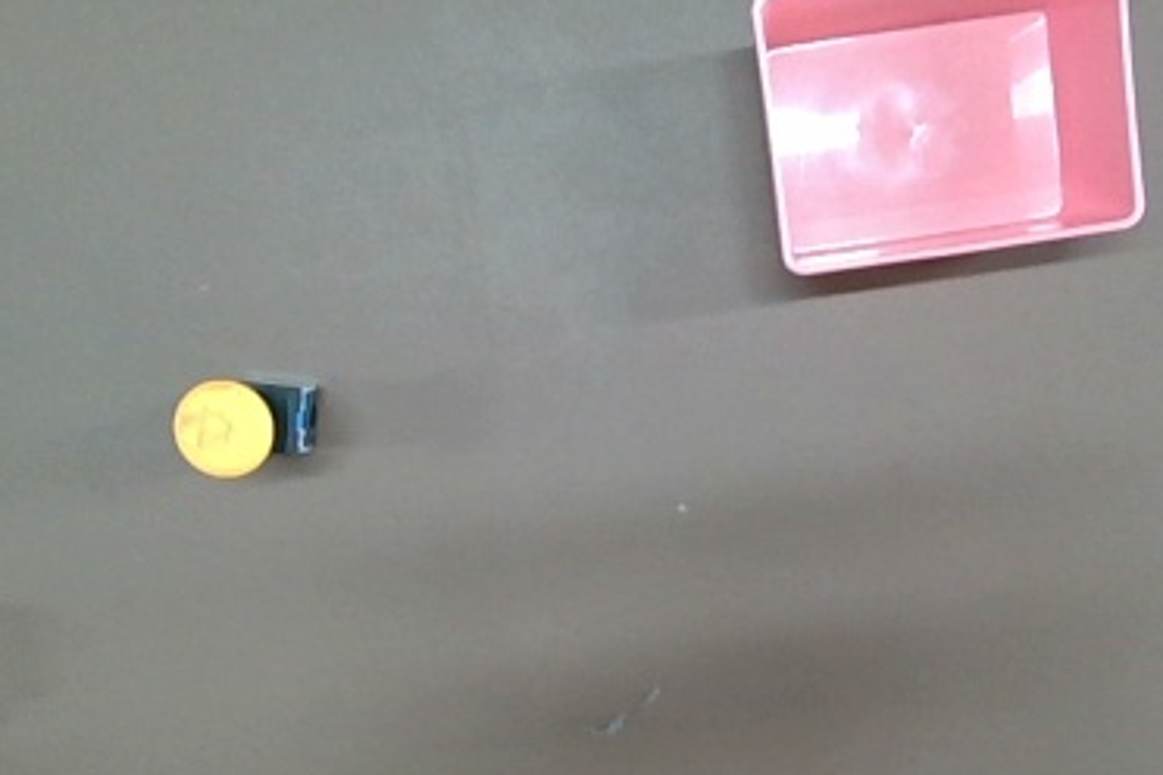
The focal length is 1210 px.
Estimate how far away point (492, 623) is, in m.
0.573
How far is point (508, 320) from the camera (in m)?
0.548
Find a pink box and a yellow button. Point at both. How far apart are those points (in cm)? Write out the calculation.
Pink box: pixel (948, 104), depth: about 53.3 cm
Yellow button: pixel (226, 432), depth: about 47.7 cm
Gap in the image plane: about 33.3 cm
Depth gap = 53.3 - 47.7 = 5.6 cm
Total distance = sqrt(gap in the image plane^2 + depth gap^2) = sqrt(33.3^2 + 5.6^2) = 33.8 cm
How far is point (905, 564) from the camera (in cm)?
57.1
